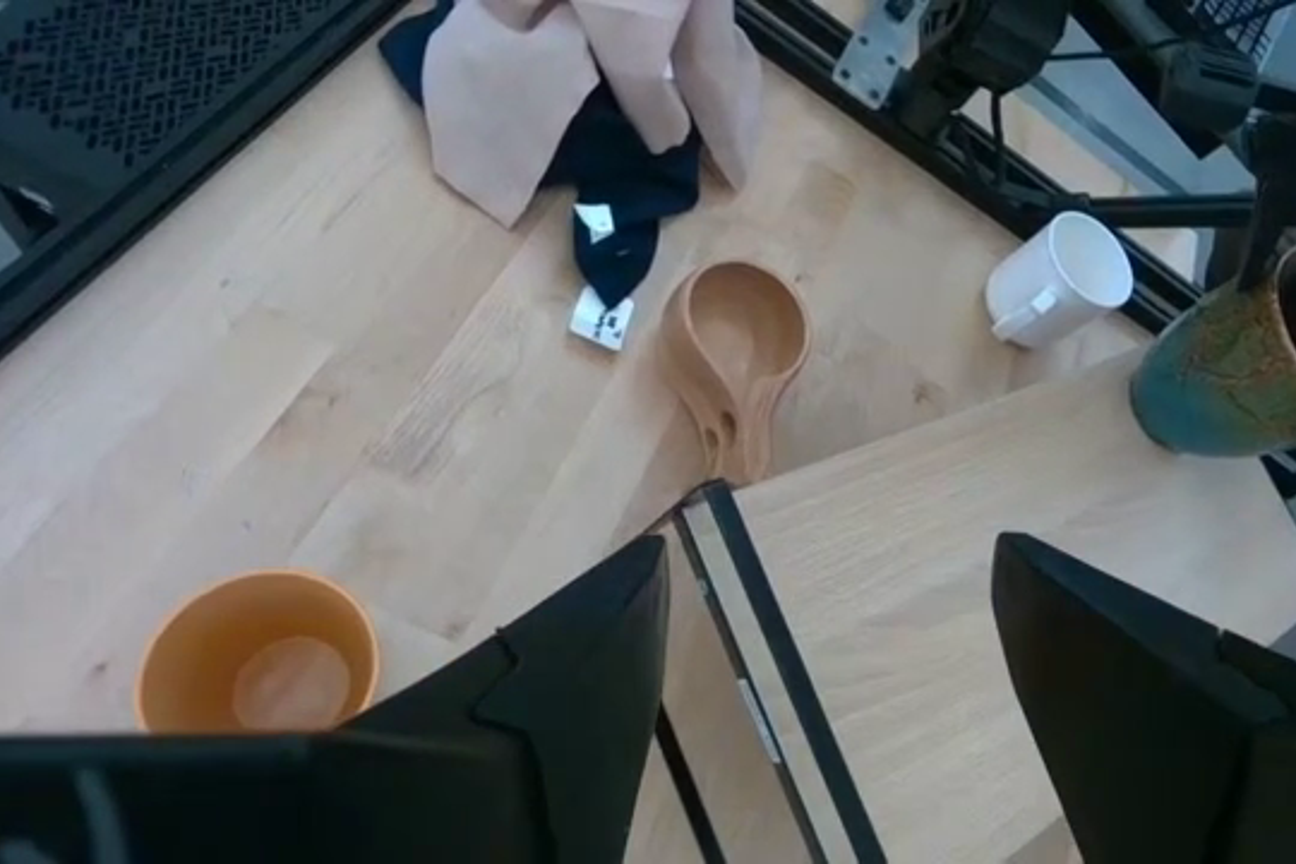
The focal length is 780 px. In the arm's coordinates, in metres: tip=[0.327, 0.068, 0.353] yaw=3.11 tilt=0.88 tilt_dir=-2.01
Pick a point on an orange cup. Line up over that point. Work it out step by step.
Orange cup: pixel (258, 658)
Spot straight below the gripper: (495, 739)
Gap right in the image: about -0.115 m
Gap up in the image: about 0.032 m
Image right, in the arm's axes = (cos(yaw), sin(yaw)) = (cos(3.11), sin(3.11)) = (-1.000, 0.032)
Image up, in the arm's axes = (-sin(yaw), cos(yaw)) = (-0.032, -1.000)
Move = gap right * image right + gap up * image up = -0.115 * (-1.000, 0.032) + 0.032 * (-0.032, -1.000) = (0.114, -0.036) m
Goal = tip + move = (0.327, 0.068) + (0.114, -0.036) = (0.441, 0.032) m
Distance to move = sqrt(0.114^2 + (-0.036)^2) = 0.120 m
Lined up to begin with (within 0.02 m)? 0.120 >= 0.02, so no
